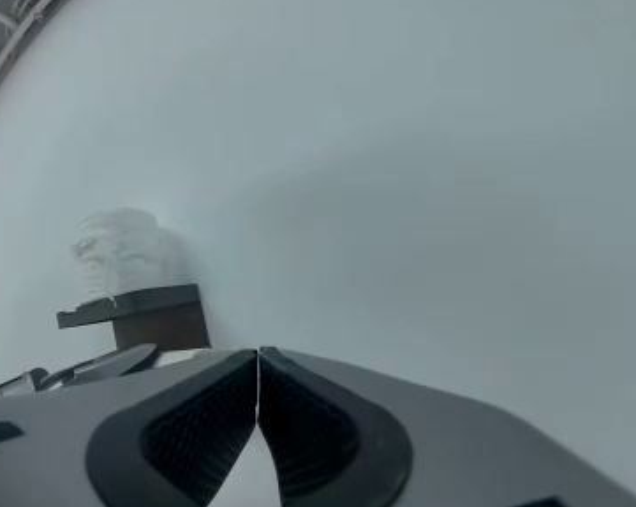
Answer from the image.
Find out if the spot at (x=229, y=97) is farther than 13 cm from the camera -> Yep
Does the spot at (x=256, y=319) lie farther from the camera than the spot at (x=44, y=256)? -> Nope
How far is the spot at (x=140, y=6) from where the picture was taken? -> 36.1 cm
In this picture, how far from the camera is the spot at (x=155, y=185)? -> 31.3 cm
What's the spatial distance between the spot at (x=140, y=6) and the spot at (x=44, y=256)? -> 61.5 cm
